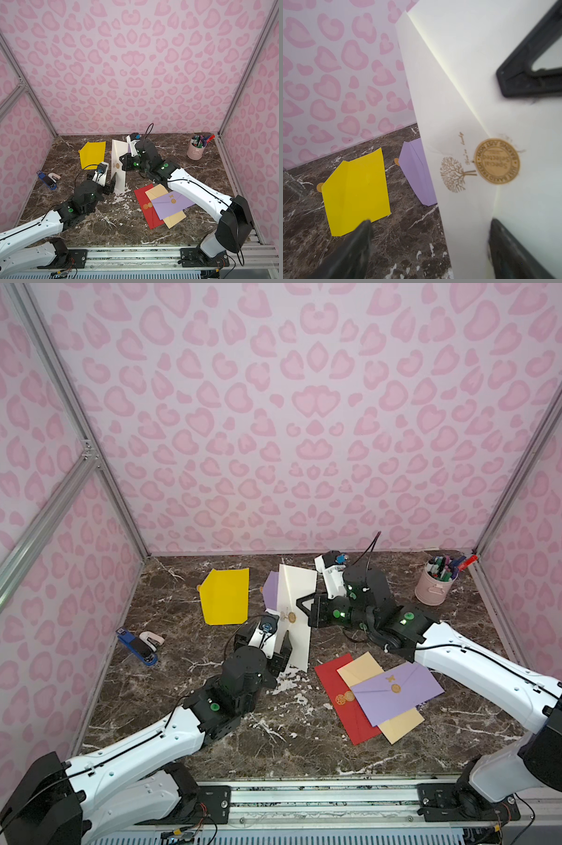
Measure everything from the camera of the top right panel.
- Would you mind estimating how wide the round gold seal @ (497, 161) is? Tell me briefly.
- Maybe 0.023 m.
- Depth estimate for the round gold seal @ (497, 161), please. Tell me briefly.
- The camera is 0.084 m from the round gold seal @ (497, 161).
